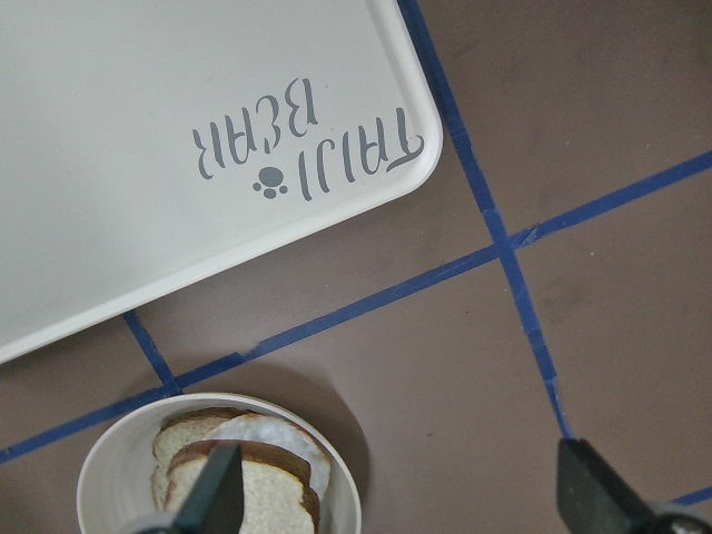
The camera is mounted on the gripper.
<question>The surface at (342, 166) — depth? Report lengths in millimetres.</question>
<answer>Around 320 millimetres</answer>
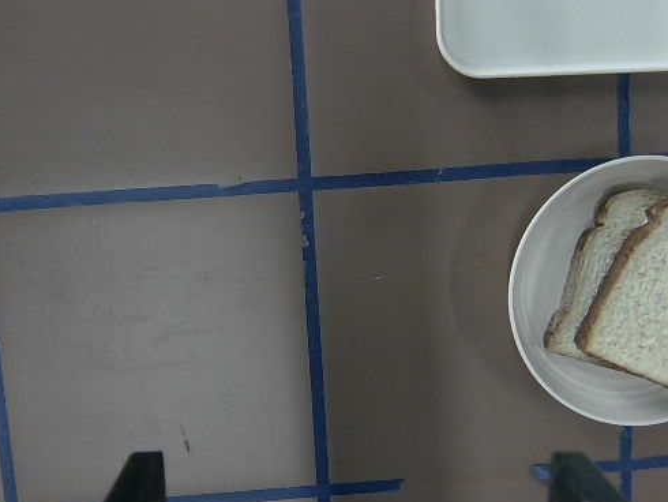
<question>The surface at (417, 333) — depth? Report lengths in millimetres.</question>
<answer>Around 490 millimetres</answer>
